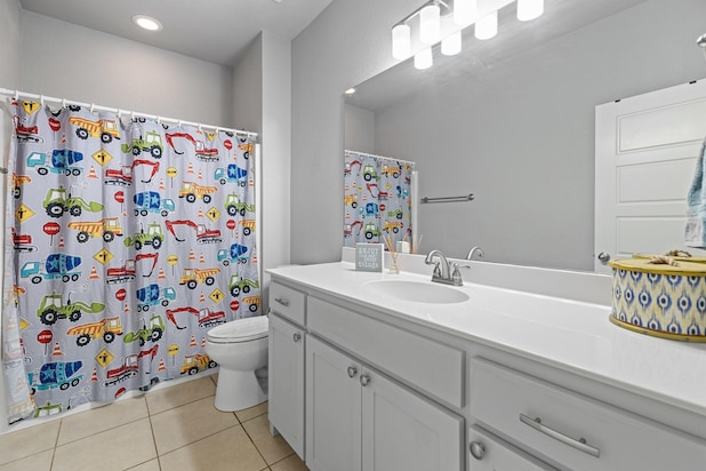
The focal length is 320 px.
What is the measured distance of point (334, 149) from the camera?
2073 millimetres

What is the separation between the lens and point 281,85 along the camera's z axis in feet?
8.13

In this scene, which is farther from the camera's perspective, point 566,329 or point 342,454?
point 342,454

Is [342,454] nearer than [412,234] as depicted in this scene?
Yes

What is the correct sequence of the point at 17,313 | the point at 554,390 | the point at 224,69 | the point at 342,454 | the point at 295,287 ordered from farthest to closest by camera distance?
the point at 224,69 → the point at 17,313 → the point at 295,287 → the point at 342,454 → the point at 554,390

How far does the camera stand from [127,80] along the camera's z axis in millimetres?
2530

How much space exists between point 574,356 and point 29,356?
2.46 m

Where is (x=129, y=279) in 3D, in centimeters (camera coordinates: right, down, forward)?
(-141, 28, 202)

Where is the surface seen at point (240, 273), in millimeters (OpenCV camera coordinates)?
(-845, 289, 2392)

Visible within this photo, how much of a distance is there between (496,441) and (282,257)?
2074mm

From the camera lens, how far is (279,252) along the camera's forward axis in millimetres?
2514

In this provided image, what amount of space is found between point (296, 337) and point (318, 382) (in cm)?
21

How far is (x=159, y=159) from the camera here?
6.85 ft

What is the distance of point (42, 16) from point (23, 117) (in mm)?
1111

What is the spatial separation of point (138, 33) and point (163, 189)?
1333 millimetres

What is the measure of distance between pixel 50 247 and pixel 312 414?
1712 millimetres

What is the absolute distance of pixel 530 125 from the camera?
1.13 m

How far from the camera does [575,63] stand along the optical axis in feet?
3.36

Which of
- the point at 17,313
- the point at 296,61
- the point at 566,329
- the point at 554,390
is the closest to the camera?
the point at 554,390

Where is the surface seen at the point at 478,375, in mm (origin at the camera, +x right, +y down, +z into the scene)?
(281, 314, 704)

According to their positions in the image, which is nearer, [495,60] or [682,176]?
[682,176]

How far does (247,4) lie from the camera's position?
6.88 ft

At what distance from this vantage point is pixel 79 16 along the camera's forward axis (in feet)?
7.36
